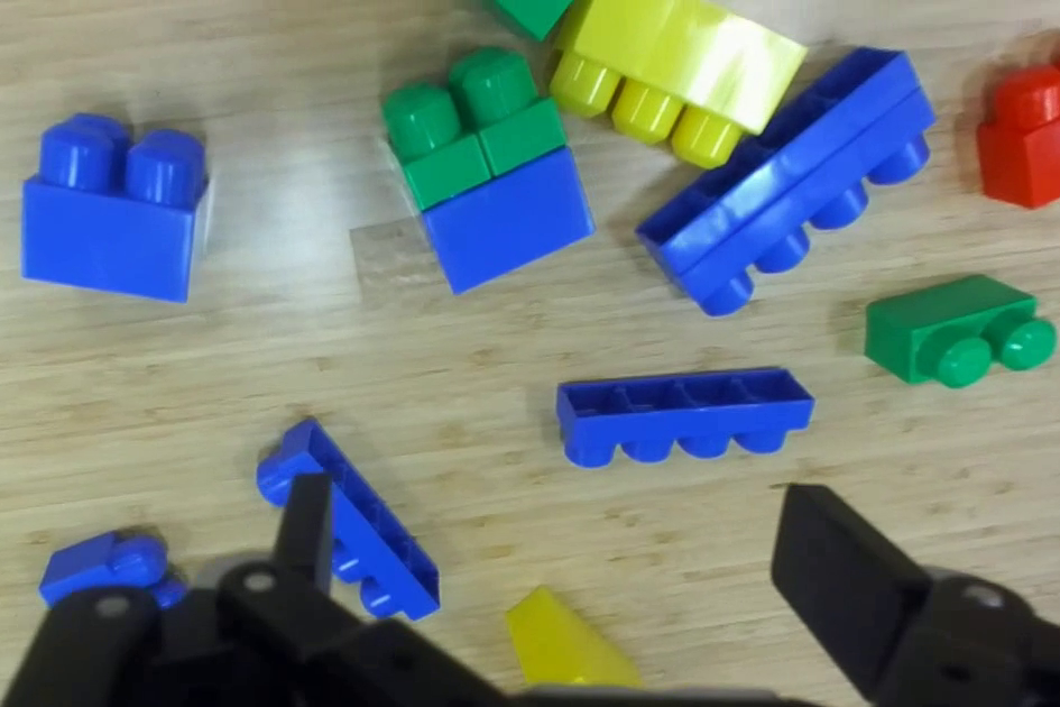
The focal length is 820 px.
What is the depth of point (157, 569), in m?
0.43
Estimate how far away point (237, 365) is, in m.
0.41
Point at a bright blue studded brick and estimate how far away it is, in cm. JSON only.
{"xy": [699, 411], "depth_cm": 42.3}
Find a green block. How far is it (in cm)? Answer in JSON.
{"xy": [958, 327], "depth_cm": 40.8}
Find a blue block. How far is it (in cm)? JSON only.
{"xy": [844, 136], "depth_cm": 36.4}
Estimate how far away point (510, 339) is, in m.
0.43
